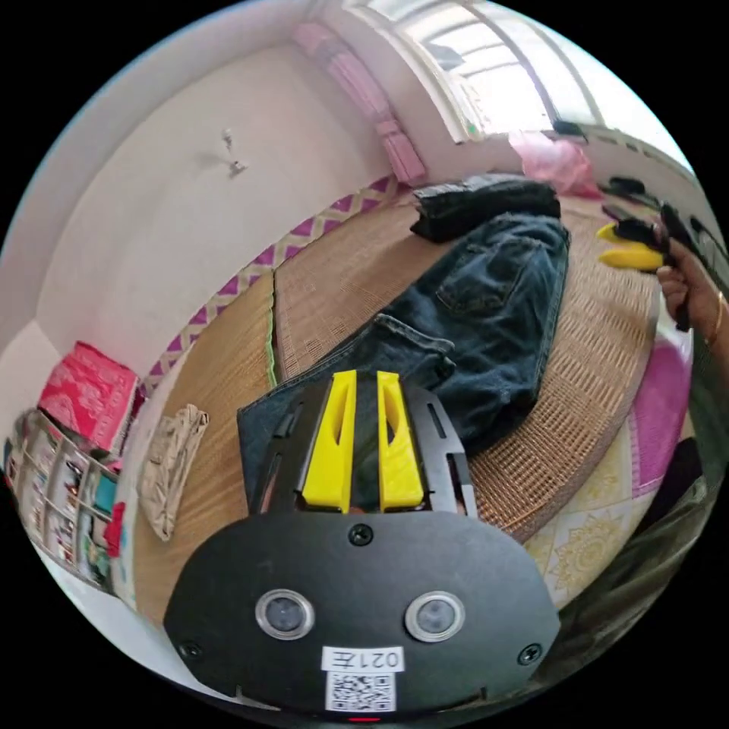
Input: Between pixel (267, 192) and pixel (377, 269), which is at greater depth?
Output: pixel (267, 192)
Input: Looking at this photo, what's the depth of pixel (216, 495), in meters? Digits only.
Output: 0.476
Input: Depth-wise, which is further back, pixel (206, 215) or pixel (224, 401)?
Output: pixel (206, 215)
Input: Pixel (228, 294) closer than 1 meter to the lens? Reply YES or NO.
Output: NO
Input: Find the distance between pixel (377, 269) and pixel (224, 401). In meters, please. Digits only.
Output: 0.847
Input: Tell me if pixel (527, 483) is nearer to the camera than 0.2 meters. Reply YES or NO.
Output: NO
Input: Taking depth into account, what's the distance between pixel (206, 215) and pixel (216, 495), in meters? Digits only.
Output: 2.286
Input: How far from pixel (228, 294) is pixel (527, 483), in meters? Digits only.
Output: 2.510
